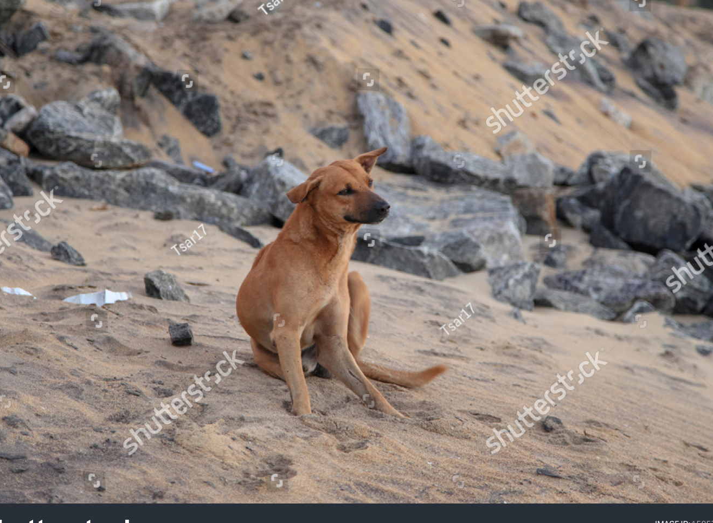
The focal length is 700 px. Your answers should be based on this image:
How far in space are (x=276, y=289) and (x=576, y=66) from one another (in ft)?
66.8

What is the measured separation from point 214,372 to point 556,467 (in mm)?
2089

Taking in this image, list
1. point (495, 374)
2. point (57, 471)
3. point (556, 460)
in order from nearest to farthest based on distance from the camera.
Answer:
point (57, 471), point (556, 460), point (495, 374)

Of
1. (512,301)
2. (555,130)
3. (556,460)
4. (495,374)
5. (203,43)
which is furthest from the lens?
(555,130)

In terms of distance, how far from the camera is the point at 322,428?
146 inches

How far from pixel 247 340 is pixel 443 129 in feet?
30.9

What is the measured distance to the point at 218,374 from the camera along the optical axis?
4333 millimetres

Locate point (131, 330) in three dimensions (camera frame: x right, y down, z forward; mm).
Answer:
(-1542, 472, 4825)

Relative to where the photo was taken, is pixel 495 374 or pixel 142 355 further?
pixel 495 374

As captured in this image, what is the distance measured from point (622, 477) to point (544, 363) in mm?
2401

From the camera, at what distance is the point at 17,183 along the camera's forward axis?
8.11m

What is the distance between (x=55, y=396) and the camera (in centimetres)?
355

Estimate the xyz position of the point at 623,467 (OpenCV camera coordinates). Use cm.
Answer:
(145, 112, 382)

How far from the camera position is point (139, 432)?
10.9 feet

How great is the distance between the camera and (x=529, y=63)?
2037cm

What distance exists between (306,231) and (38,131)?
22.1 ft

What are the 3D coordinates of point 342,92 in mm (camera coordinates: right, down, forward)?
(-272, -3258, 13555)

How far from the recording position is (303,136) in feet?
40.7

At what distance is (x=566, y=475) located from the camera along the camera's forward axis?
3552 millimetres

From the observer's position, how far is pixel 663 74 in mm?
24744

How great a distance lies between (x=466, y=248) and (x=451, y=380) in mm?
4211

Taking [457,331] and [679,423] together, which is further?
[457,331]
